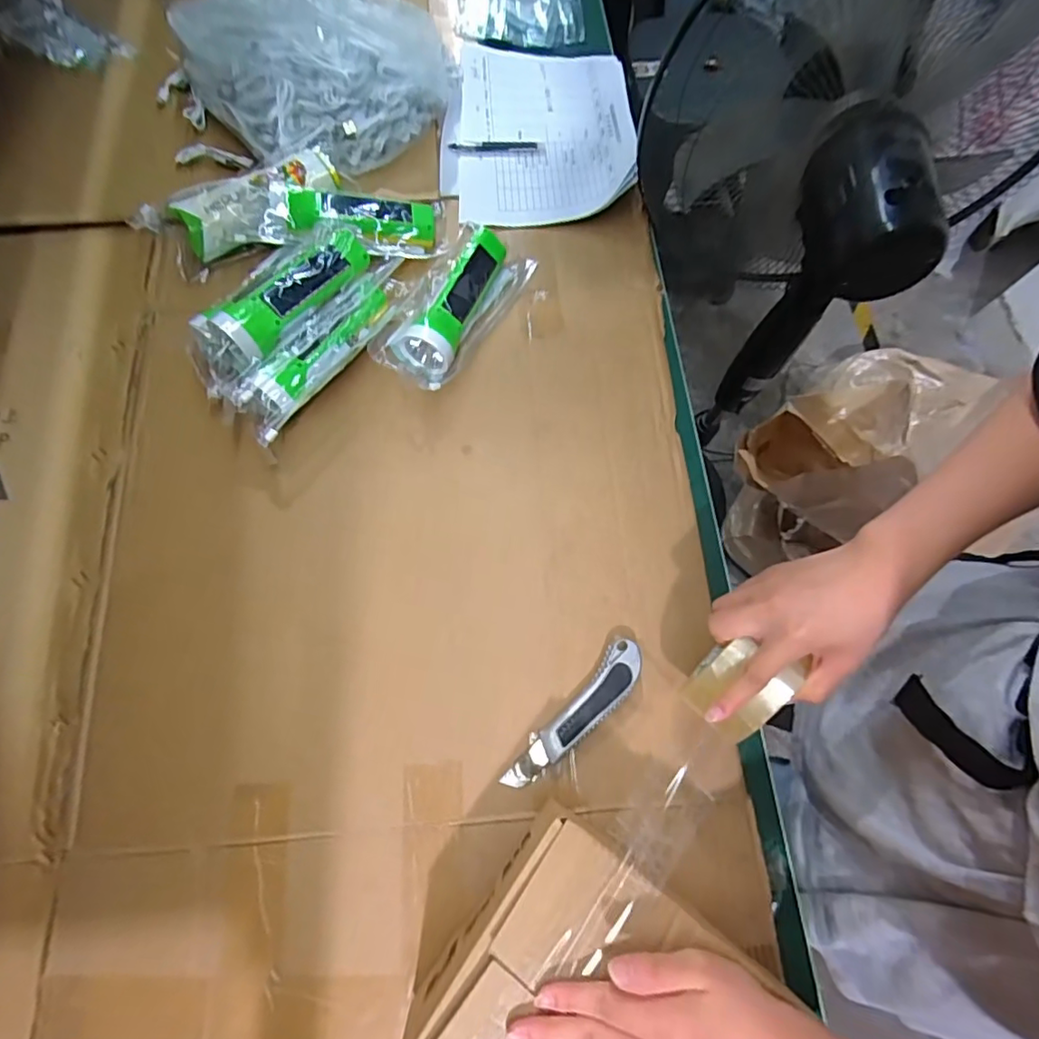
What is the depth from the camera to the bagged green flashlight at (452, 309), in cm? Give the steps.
Edge pixels: (504, 244), (399, 372)
Physical span across the line of sight ≈ 17.3 cm
Span in pixels = √((504 − 399)² + (372 − 244)²) = 166 px
Focal length ≈ 560 px
Depth = focal length × physical span ÷ span in pixels = 560 × 17.3 ÷ 166 = 58.4 cm
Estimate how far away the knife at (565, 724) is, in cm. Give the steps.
Edge pixels: (637, 642), (516, 789)
Physical span across the line of sight ≈ 16.2 cm
Span in pixels = √((637 − 516)² + (789 − 642)²) = 190 px
Depth = focal length × physical span ÷ span in pixels = 560 × 16.2 ÷ 190 = 47.7 cm
